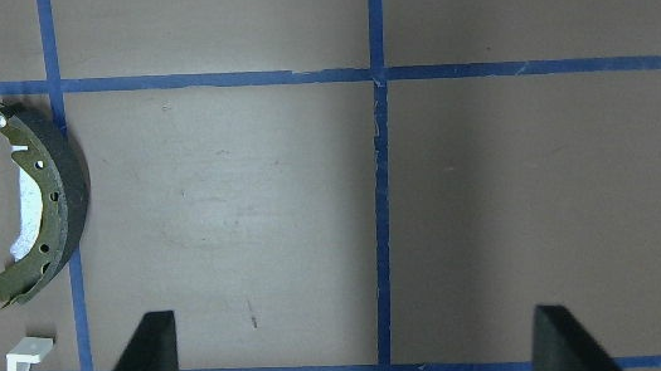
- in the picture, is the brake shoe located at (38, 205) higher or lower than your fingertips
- higher
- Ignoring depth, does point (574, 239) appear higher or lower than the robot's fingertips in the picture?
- higher
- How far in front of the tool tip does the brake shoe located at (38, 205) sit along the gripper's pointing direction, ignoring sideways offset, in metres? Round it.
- 0.27 metres
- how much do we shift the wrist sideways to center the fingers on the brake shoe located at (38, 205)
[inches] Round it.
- left 8 inches
